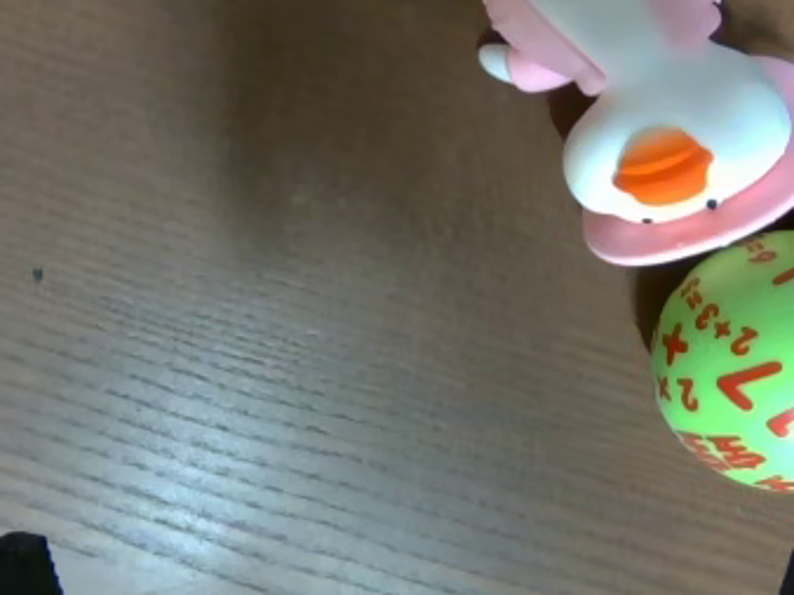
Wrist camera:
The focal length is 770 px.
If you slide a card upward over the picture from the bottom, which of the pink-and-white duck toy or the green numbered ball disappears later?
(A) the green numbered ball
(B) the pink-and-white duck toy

(B) the pink-and-white duck toy

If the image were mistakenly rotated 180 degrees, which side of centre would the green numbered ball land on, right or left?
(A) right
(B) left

(B) left

